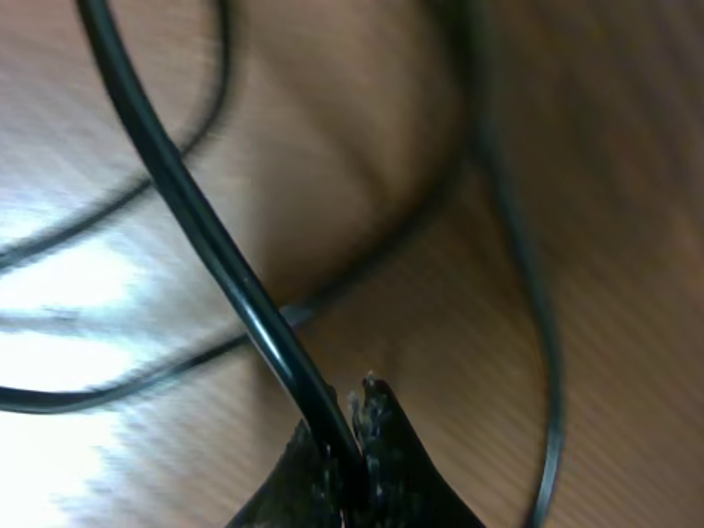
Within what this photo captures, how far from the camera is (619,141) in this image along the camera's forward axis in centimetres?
12.9

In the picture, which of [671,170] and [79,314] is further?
[671,170]

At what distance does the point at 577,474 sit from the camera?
147 mm

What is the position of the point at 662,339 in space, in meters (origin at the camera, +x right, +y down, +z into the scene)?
(0.093, 0.023, 0.144)

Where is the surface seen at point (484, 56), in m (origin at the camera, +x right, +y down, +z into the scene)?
(0.033, -0.051, 0.117)

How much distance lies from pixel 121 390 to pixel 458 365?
0.286 feet

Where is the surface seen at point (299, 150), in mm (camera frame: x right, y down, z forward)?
(-12, -27, 112)

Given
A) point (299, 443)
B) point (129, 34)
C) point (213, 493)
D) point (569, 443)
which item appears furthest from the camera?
point (569, 443)

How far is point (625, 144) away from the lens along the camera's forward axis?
5.11 inches

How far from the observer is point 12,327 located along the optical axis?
106 mm

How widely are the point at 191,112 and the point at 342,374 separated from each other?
2.91 inches

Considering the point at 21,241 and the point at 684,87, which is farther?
the point at 684,87

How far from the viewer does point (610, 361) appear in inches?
5.58

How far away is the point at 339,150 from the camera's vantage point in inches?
4.50

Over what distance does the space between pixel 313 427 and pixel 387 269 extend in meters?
0.057

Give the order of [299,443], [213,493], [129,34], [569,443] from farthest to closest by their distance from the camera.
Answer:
1. [569,443]
2. [213,493]
3. [129,34]
4. [299,443]

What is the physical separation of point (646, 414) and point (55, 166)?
0.176 meters

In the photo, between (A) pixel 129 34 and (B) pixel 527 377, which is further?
(B) pixel 527 377

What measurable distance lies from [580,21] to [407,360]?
9.8 cm

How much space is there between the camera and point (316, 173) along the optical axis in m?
0.114

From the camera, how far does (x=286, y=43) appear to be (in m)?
0.107

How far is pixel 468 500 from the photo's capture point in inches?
5.52

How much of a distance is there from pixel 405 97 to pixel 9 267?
0.325ft
